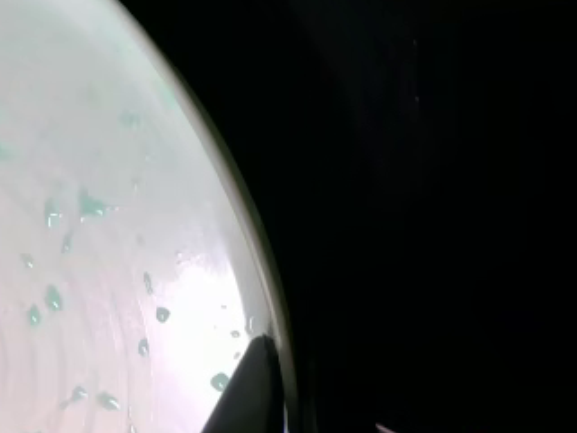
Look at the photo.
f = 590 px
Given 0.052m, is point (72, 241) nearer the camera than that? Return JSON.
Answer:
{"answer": false}
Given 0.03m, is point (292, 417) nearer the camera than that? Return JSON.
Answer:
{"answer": false}
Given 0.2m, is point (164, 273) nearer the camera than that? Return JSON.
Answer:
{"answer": true}
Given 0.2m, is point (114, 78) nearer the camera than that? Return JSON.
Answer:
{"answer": true}
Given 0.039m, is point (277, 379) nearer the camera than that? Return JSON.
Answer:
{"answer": false}
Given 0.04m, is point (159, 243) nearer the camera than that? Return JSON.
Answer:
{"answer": false}
